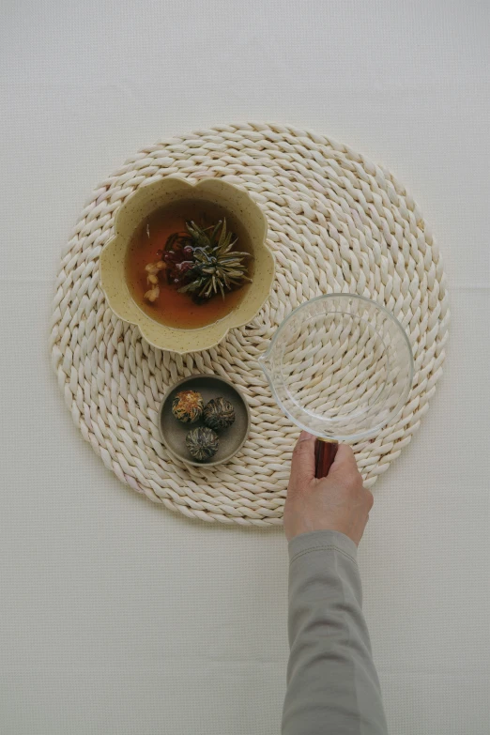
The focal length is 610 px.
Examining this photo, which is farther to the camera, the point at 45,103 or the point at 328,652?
the point at 45,103

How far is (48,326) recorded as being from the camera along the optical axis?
643mm

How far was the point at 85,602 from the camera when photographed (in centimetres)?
64

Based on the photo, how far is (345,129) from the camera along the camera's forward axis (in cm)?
65

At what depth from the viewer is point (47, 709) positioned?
0.64 m

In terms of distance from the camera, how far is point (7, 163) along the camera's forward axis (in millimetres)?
656

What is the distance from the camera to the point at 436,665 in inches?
25.1

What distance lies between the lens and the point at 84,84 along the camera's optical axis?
66 centimetres

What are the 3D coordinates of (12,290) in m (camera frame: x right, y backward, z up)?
(-0.25, -0.65, 0.08)

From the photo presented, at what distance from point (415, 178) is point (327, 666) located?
1.60 feet

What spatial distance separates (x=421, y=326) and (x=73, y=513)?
1.35 ft

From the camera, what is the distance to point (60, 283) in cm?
62

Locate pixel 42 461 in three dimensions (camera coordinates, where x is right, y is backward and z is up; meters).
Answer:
(-0.21, -0.65, -0.10)

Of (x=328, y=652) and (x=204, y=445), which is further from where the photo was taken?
(x=204, y=445)

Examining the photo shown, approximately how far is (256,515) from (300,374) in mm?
150

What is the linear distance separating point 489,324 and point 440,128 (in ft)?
0.72

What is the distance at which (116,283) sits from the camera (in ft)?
1.90

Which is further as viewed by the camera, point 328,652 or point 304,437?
point 304,437

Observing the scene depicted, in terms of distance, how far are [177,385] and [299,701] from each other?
0.30 m

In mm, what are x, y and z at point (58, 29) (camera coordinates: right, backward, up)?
(-201, -659, 364)

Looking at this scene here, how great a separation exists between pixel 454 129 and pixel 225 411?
0.39 metres
